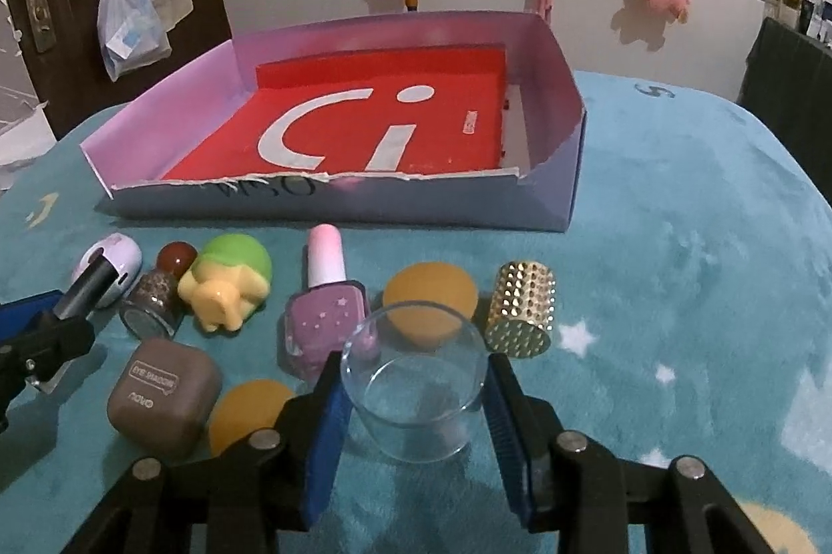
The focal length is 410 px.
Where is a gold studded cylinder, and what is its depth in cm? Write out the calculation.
Location: (521, 318)
Endpoints: (489, 305), (553, 313)
Apparent size = √((553 − 489)² + (313 − 305)²) = 64 px
Physical size ≈ 2.4 cm
Distance = focal length × physical size / apparent size = 410 × 2.4 / 64 = 15.4 cm
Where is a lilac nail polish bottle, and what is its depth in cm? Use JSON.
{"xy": [324, 325], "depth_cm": 15.2}
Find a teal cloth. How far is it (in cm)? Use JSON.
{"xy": [716, 265], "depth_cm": 17.4}
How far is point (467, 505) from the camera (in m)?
0.116
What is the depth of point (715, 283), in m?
0.166
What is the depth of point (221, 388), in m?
0.152
